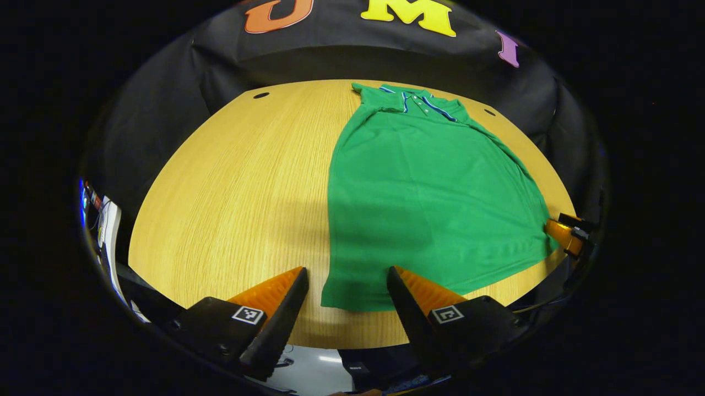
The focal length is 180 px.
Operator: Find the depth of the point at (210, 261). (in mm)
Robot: 134
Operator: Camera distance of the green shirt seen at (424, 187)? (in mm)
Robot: 187
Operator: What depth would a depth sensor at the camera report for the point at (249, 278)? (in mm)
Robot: 131
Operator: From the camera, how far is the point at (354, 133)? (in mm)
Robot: 252
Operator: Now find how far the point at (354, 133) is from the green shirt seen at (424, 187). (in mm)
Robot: 143
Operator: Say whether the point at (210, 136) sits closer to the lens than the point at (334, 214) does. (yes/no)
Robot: no
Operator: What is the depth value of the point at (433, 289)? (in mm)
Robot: 95
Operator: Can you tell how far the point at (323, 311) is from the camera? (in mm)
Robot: 120
